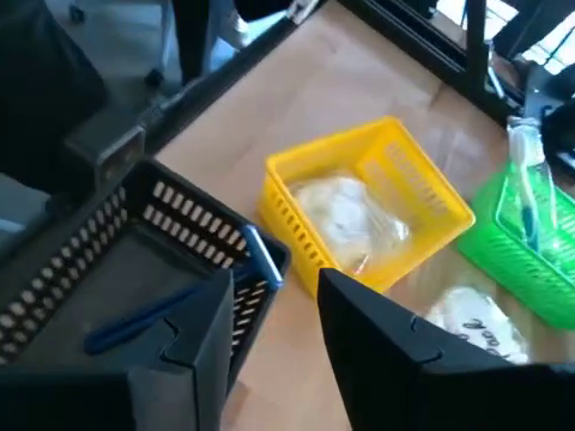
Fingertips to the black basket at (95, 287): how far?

16.8 centimetres

